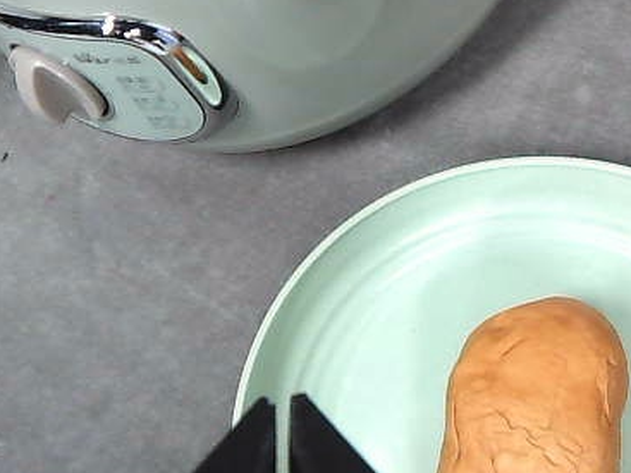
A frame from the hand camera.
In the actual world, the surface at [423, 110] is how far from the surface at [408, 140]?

15 millimetres.

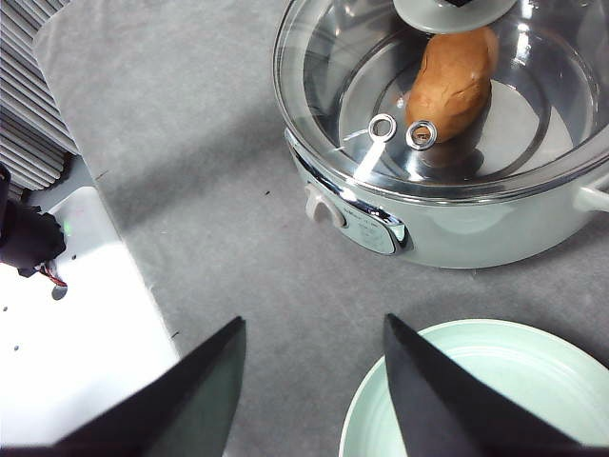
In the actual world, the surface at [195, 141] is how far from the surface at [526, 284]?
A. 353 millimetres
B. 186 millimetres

A

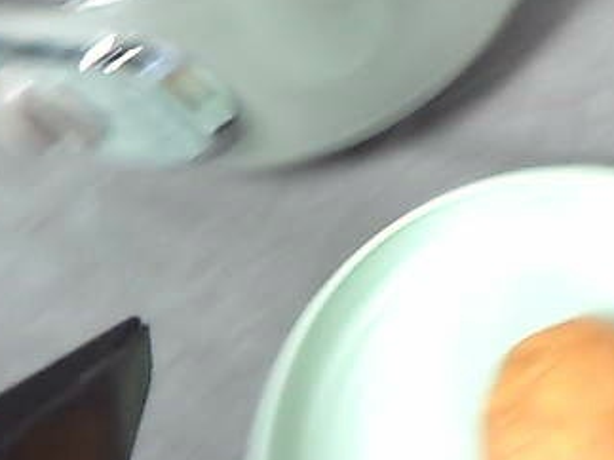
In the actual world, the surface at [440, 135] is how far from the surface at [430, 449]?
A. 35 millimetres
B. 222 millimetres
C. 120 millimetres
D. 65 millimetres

C

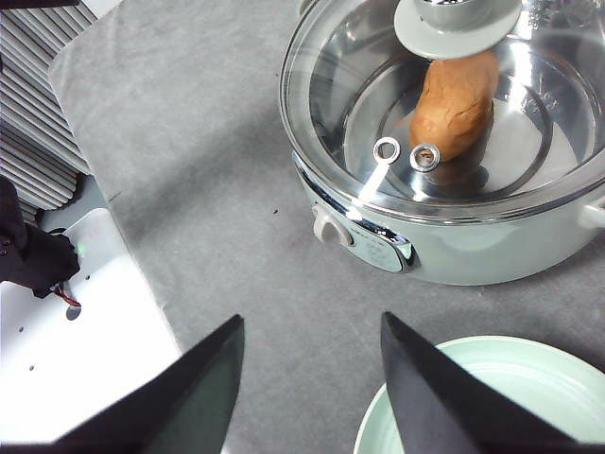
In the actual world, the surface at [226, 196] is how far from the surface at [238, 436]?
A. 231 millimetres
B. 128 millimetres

A

